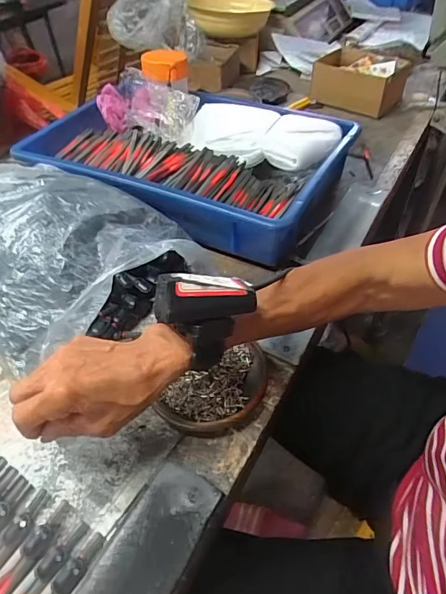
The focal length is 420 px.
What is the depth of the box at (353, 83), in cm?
79.2
